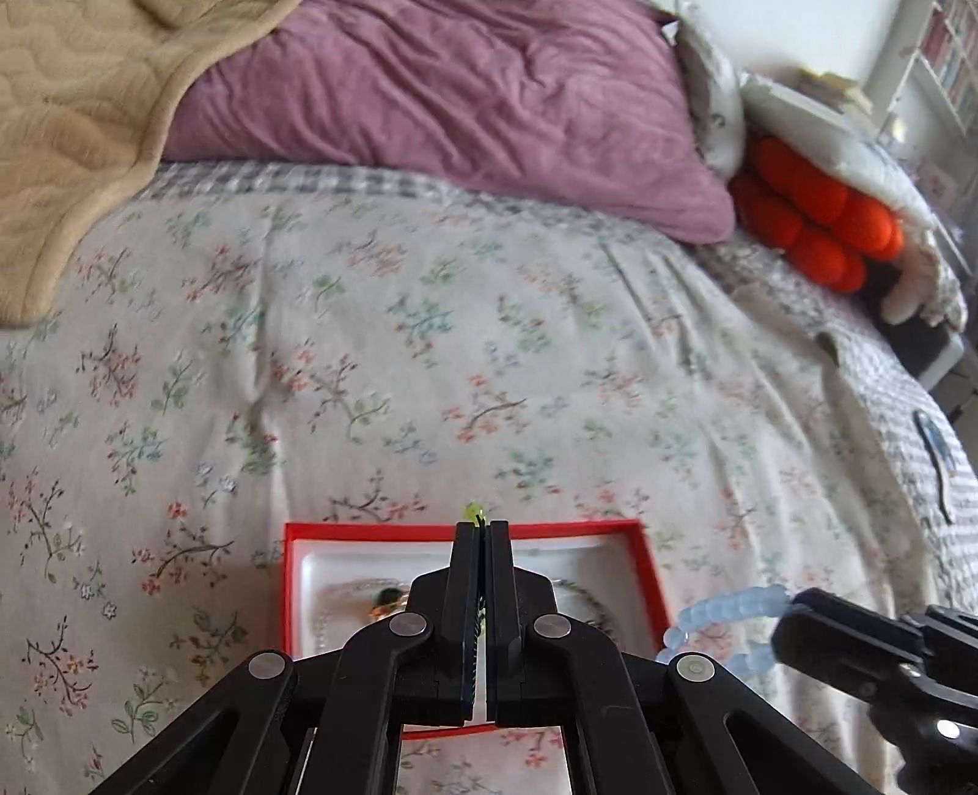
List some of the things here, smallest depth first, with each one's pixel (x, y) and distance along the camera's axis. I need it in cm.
- red and white box: [328, 568], 18.5 cm
- purple pillow: [584, 103], 48.8 cm
- white pillow: [712, 81], 54.7 cm

